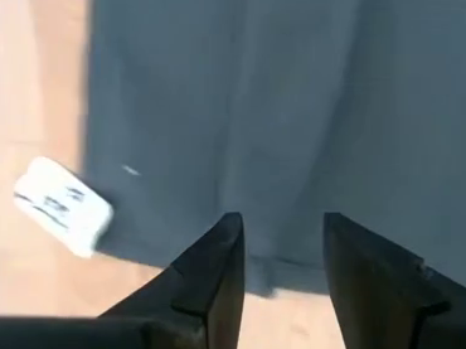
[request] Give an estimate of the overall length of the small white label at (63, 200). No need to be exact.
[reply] Best guess, 5 cm.
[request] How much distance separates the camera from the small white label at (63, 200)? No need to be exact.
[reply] Roughly 22 cm.
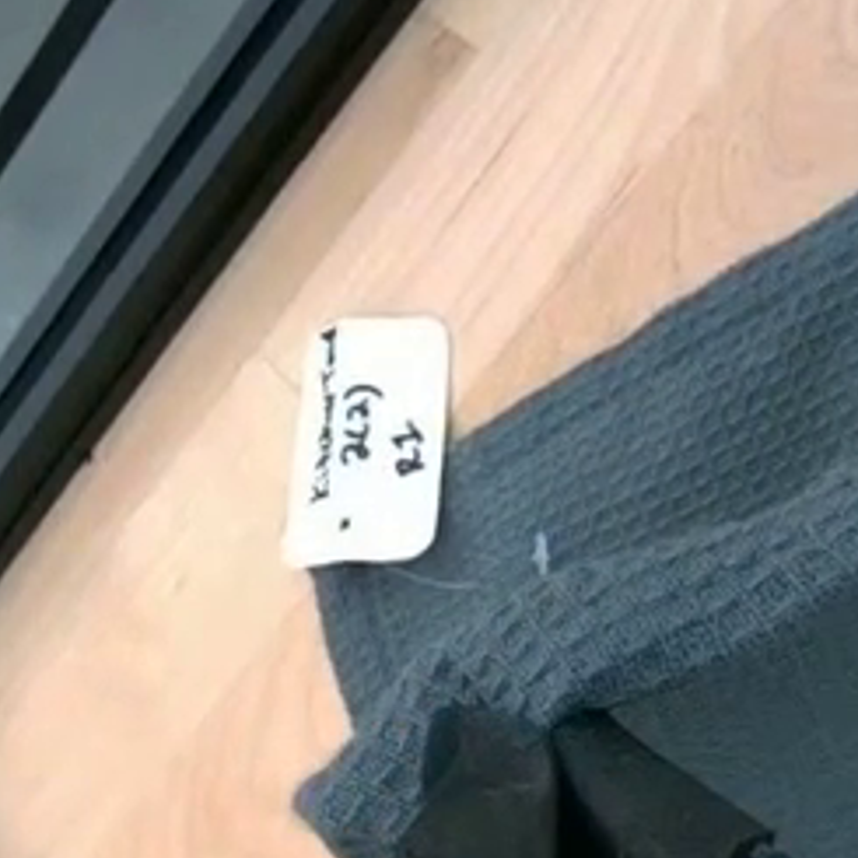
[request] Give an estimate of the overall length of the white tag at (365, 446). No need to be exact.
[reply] Best guess, 5 cm.
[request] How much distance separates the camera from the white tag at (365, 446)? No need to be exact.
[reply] Roughly 23 cm.
